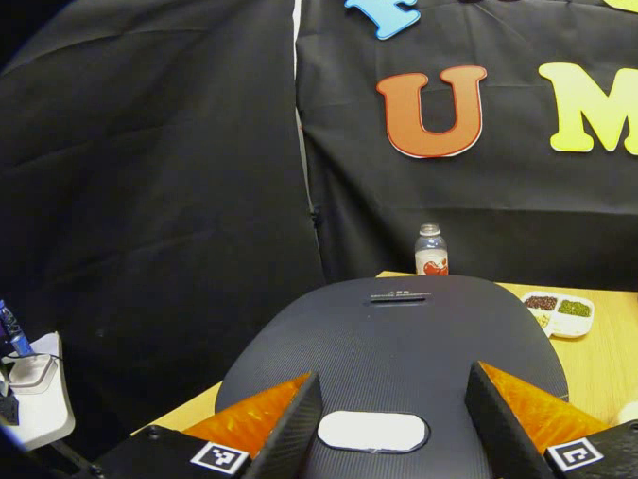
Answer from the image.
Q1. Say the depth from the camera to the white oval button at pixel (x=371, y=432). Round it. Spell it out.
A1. eleven centimetres

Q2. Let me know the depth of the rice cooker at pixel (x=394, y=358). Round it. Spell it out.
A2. seventeen centimetres

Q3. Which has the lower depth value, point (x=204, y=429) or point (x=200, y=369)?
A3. point (x=204, y=429)

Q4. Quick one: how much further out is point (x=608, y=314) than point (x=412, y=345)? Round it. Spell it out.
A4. fourteen centimetres

